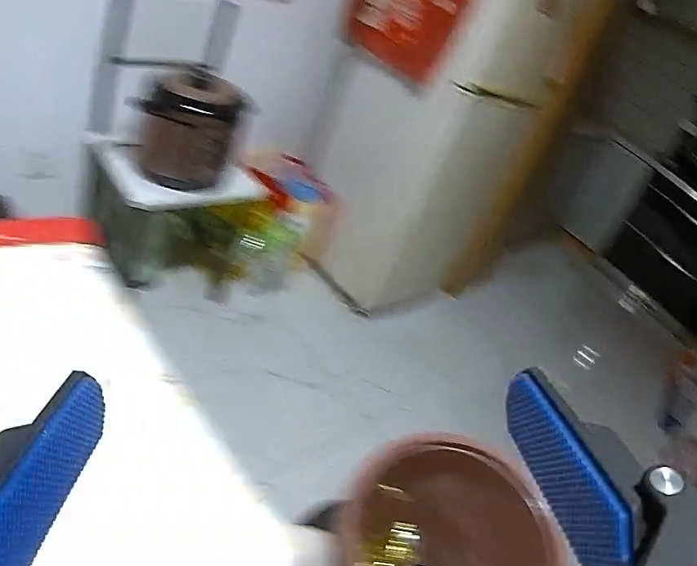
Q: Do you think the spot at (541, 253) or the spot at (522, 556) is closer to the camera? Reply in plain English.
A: Going with the spot at (522, 556).
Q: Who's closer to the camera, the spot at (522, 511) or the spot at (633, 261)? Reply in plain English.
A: The spot at (522, 511).
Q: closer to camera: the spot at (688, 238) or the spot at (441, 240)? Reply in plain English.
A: The spot at (441, 240), by the look of it.
